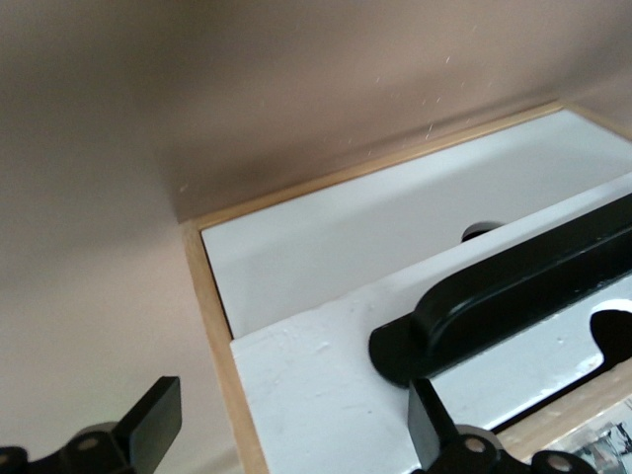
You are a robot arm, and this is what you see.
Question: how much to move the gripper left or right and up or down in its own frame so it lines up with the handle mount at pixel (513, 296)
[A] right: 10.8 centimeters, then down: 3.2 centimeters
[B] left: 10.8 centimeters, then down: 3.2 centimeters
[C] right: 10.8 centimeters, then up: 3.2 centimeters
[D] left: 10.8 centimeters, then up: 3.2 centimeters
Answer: [C]

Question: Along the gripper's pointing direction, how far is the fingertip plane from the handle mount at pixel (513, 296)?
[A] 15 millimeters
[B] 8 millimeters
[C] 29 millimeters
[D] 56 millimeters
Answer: [C]

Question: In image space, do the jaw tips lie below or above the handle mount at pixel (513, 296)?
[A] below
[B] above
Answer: [A]

